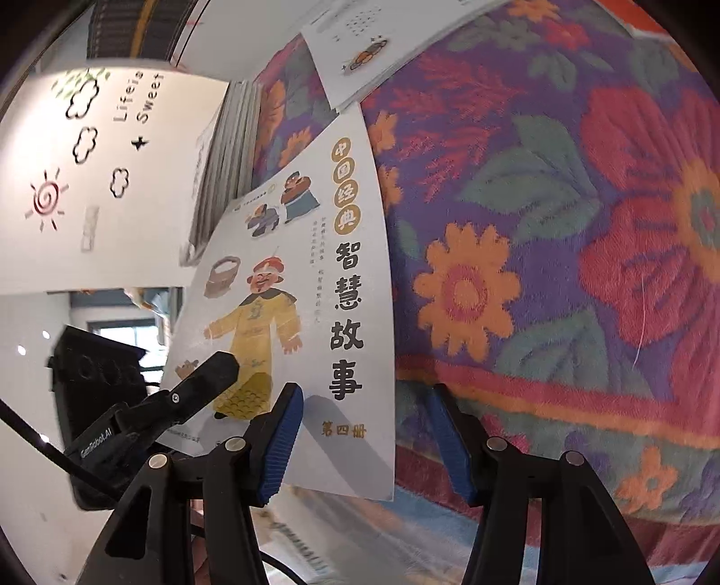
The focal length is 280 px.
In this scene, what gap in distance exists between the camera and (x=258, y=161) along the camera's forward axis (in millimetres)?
250

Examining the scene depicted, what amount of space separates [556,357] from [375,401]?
0.079 metres

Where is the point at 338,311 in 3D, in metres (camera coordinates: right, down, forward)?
(-0.012, -0.001, 0.143)

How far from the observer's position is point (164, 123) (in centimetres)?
100.7

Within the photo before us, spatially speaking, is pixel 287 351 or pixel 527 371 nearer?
pixel 527 371

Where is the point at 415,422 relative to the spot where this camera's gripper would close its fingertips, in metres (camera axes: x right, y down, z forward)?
(0.026, 0.018, 0.001)

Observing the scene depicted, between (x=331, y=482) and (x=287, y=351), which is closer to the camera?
(x=331, y=482)

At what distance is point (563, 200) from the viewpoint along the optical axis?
3.13 inches

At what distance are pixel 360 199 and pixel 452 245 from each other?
6.4 cm

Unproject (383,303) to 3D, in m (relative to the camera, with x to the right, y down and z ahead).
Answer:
(0.011, -0.005, 0.132)

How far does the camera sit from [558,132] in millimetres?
75

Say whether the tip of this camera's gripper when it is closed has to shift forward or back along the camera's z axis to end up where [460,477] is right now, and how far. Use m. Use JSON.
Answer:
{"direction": "back", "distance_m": 0.056}

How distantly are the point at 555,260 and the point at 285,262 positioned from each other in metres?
0.153

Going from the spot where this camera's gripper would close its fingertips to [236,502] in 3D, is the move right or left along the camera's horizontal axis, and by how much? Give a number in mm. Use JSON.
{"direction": "left", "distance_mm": 32}

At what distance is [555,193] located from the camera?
8.1 cm

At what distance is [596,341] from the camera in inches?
2.92

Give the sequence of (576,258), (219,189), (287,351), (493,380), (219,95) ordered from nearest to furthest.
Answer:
(576,258) < (493,380) < (287,351) < (219,189) < (219,95)

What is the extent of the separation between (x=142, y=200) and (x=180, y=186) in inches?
9.23

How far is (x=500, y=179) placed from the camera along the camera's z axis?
0.097 meters

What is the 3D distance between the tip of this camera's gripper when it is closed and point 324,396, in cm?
2.0

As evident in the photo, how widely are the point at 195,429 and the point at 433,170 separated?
0.206 metres

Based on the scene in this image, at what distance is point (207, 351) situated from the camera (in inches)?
6.59

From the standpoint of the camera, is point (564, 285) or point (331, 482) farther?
point (331, 482)

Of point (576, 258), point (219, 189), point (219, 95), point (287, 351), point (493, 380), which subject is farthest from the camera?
point (219, 95)

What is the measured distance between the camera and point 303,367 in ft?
0.469

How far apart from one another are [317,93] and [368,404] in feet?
0.800

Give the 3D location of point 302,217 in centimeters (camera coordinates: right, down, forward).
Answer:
(-4.0, -6.6, 18.0)
